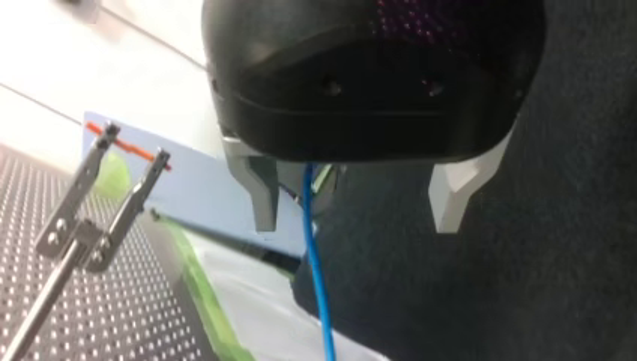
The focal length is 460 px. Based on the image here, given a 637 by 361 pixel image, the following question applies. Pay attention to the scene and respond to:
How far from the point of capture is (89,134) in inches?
41.23

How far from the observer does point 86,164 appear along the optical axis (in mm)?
197

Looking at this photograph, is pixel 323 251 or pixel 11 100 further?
pixel 11 100

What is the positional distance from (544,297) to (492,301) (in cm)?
9.4

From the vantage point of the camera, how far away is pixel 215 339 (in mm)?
474

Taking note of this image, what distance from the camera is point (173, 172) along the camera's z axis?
1.123m

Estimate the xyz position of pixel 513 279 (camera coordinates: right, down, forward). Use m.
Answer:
(0.306, 0.136, 0.741)

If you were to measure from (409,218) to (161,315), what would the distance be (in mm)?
514

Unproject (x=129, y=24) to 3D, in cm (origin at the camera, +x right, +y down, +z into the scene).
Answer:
(-51.6, -45.2, 122.1)

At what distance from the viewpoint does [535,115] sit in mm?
770

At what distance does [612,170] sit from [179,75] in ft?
3.697

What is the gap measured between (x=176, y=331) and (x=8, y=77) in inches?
38.56

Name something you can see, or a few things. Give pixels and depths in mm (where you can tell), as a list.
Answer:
- forked clip (113, 187): 814 mm
- cable (316, 277)

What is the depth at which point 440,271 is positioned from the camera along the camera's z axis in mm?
816

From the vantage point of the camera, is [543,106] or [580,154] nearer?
[580,154]

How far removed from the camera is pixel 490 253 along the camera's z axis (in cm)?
78.3

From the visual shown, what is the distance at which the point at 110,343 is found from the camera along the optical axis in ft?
1.181

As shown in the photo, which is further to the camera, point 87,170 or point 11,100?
point 11,100
